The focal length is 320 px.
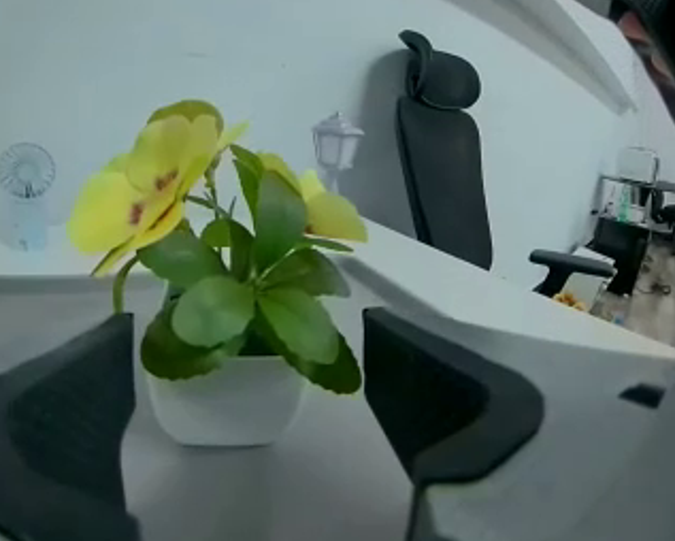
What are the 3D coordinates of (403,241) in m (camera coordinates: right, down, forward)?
(0.107, -0.044, 0.537)

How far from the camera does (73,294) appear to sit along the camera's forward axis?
22.3cm

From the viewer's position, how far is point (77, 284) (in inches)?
8.89

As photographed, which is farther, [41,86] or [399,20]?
[399,20]

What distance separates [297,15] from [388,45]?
0.878 ft

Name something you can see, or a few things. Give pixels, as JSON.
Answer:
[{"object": "potted flower", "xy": [220, 318]}]

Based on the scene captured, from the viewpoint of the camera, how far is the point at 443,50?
0.783m

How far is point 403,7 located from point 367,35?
15.9 centimetres

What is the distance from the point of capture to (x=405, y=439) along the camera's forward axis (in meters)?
0.090

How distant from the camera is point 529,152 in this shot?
1.335 meters

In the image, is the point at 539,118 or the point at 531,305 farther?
the point at 539,118

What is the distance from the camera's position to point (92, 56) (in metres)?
0.325

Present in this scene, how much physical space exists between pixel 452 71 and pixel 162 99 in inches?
27.91

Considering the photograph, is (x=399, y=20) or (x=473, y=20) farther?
(x=473, y=20)

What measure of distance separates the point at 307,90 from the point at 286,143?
0.403 ft

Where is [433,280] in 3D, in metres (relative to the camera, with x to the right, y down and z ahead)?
(0.121, 0.015, 0.429)

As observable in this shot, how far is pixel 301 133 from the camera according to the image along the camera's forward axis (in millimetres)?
623

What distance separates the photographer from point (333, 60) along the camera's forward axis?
0.592 meters
